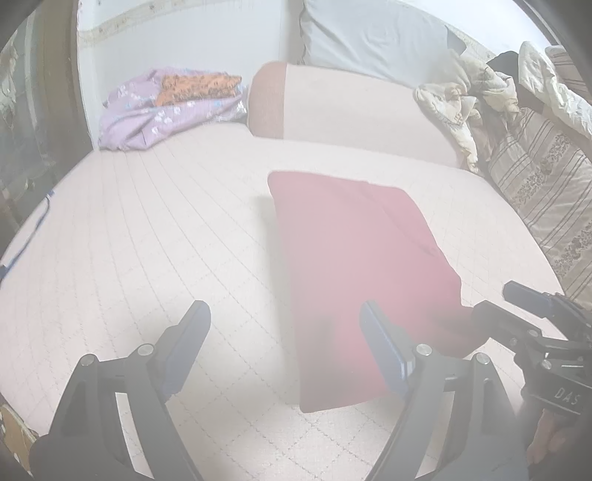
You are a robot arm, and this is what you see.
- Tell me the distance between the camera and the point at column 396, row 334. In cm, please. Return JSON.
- {"result_cm": 7.9}
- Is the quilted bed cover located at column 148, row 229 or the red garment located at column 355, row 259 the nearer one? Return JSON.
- {"result": "red garment"}
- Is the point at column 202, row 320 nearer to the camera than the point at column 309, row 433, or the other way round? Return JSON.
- {"result": "point at column 202, row 320"}
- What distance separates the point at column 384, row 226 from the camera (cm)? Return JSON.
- {"result_cm": 21.8}
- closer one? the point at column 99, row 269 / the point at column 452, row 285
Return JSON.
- {"result": "point at column 452, row 285"}
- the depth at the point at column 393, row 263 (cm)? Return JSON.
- {"result_cm": 18.8}
